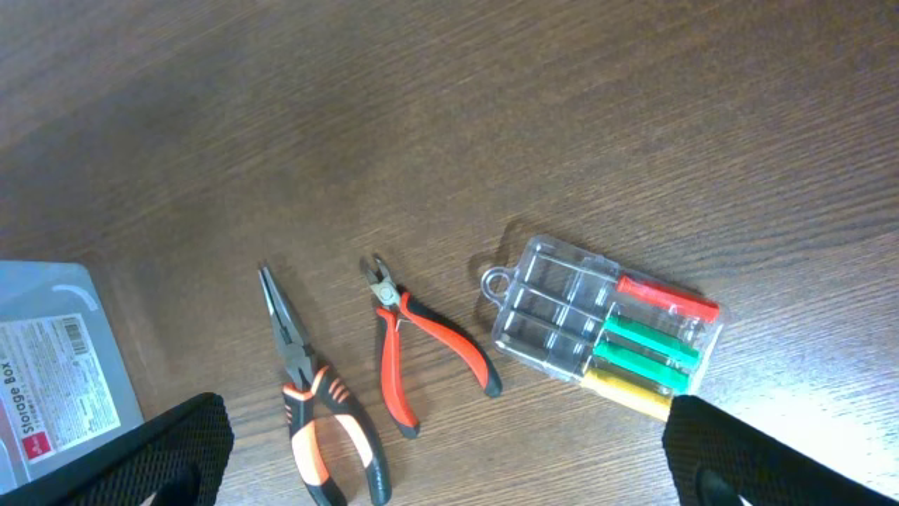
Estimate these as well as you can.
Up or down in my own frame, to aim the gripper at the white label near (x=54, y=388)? down
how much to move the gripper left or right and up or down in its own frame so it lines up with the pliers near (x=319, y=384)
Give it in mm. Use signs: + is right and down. -79, 122
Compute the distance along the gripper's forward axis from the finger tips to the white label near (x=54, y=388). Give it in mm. 134
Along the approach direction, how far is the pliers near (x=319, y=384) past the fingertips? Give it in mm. 152
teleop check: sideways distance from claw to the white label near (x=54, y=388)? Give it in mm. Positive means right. -231
